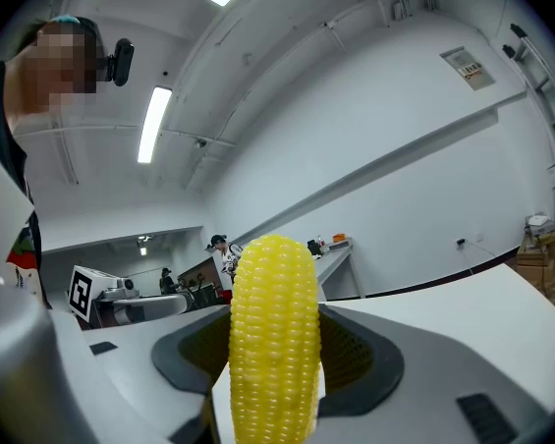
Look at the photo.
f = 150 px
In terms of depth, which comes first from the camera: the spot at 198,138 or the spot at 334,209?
It's the spot at 334,209.

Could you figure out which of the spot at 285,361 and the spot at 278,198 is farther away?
That's the spot at 278,198.

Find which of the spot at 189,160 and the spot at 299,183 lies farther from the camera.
The spot at 189,160 is deeper.

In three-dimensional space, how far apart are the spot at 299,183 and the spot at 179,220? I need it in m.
Estimated: 2.66 m.

